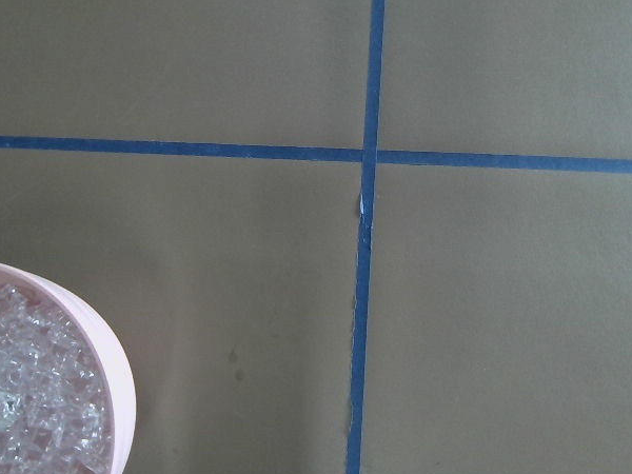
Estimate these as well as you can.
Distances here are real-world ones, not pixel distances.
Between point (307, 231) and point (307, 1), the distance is 18.2 cm.
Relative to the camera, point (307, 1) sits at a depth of 38.4 cm.
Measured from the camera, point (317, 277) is 36.8 cm away.
